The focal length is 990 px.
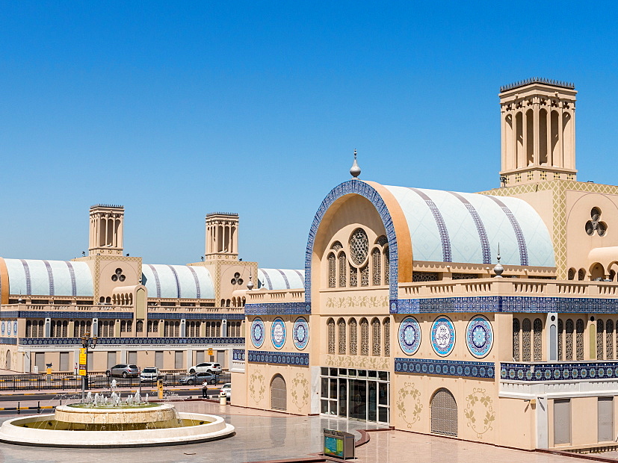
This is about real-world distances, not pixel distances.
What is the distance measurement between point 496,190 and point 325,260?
1005 cm

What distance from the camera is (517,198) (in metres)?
51.2

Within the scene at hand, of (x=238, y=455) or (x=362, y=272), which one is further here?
(x=362, y=272)

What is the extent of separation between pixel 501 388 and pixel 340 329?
11796mm

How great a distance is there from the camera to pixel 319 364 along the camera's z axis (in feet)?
162

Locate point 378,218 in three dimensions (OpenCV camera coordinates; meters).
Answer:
(3.23, -0.61, 46.26)

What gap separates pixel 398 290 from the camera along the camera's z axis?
144ft

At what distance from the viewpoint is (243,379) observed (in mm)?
54794

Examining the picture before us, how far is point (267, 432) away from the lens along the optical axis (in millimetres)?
42079

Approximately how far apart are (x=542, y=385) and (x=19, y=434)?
65.3 feet

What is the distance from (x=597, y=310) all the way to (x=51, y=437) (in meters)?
21.9

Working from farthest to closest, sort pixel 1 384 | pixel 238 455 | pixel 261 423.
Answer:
pixel 1 384, pixel 261 423, pixel 238 455

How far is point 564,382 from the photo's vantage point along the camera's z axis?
38.2 m

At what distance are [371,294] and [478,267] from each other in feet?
16.6

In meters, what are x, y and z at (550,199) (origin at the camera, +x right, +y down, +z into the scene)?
(11.90, -1.57, 49.29)

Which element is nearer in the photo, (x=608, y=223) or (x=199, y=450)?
(x=199, y=450)

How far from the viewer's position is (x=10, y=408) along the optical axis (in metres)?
54.1

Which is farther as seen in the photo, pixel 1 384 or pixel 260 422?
pixel 1 384

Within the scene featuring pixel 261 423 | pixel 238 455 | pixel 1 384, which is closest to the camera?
pixel 238 455

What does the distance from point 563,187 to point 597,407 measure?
44.4 ft

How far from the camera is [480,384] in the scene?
128 ft

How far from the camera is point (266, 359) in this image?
52969mm

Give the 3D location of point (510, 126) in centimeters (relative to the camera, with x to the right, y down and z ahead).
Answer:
(1095, -572, 5438)
